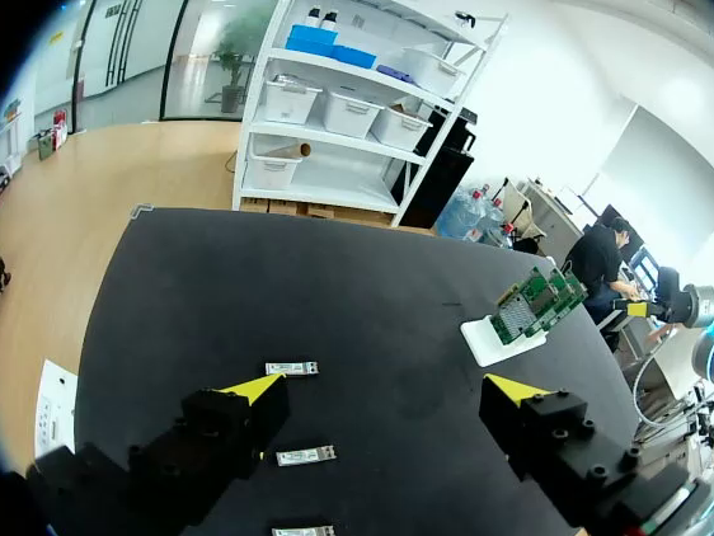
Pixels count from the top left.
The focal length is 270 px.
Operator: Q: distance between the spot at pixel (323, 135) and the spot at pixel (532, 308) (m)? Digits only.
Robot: 1.31
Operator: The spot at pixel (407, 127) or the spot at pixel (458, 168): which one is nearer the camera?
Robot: spot at pixel (407, 127)
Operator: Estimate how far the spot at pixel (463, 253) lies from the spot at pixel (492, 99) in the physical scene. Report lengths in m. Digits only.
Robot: 2.02
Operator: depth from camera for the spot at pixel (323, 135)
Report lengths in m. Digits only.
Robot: 1.29
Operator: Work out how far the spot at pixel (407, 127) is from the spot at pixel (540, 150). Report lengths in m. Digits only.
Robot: 1.85
